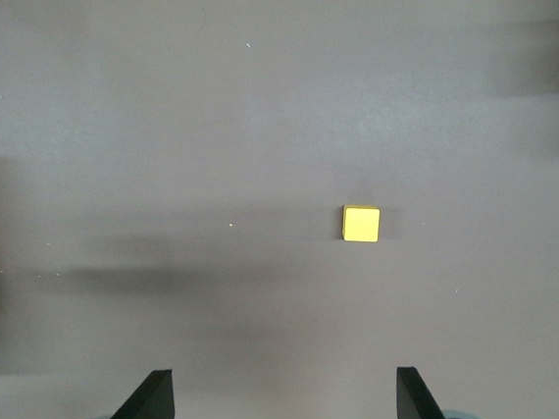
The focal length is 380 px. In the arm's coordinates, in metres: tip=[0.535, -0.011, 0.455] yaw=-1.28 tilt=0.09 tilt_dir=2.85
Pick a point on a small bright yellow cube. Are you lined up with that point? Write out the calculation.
Small bright yellow cube: pixel (361, 220)
Spot straight below the gripper: (315, 219)
Gap right in the picture ≈ 0.070 m
Gap up in the picture ≈ 0.004 m
Picture right, in the arm's axes = (cos(yaw), sin(yaw)) = (cos(-1.28), sin(-1.28)) = (0.287, -0.958)
Picture up, in the arm's axes = (-sin(yaw), cos(yaw)) = (0.958, 0.287)
Move = gap right × picture right + gap up × picture up = 0.070 × (0.287, -0.958) + 0.004 × (0.958, 0.287) = (0.024, -0.066) m
New position = tip + move = (0.535, -0.011) + (0.024, -0.066) = (0.559, -0.077) m
Length of the move = √(0.024² + (-0.066)²) = 0.070 m
Lined up (within 0.02 m)? 0.070 ≥ 0.02, so no
